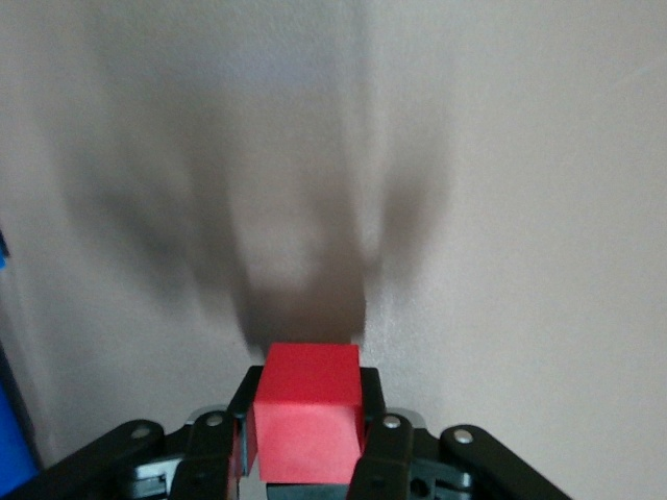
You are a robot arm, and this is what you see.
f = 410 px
Q: So how far away from us is the spot at pixel (x=27, y=275) in this picture? Answer in centimeters. No need to be exact.
A: 16 centimeters.
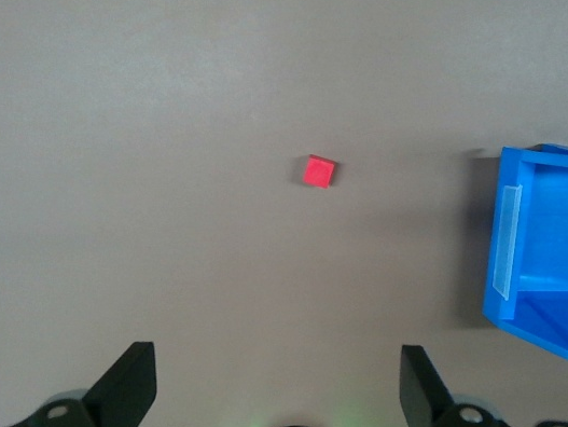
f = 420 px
Q: So how far away from us is the spot at pixel (x=50, y=209) in this picture? Answer in centimeters. No need to be exact.
A: 65 centimeters.
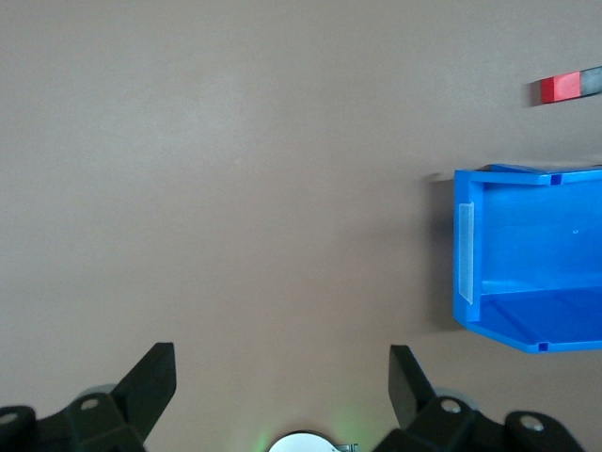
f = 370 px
Q: So how far away from us is the spot at pixel (x=207, y=272) in this picture? Answer in centimeters. No need to be exact.
A: 64 centimeters.
